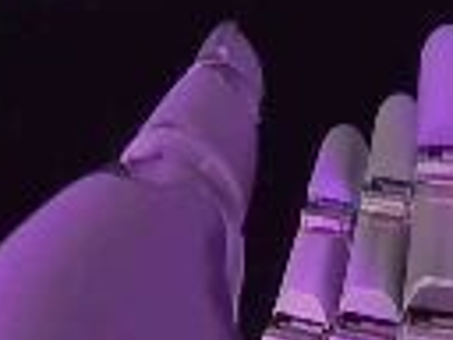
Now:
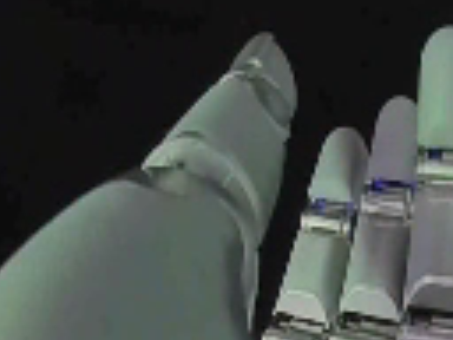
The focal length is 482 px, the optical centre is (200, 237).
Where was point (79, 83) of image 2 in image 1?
[83, 48]
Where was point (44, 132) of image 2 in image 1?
[48, 97]
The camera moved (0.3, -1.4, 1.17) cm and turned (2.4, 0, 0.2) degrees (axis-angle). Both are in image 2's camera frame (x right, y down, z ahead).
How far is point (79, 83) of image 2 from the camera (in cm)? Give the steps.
Match in image 1: (83, 48)
Lens distortion: too large to triangulate
Estimated depth: about 68.3 cm
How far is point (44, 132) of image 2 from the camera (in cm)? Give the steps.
Match in image 1: (48, 97)
Lens distortion: too large to triangulate
Estimated depth: about 67.7 cm
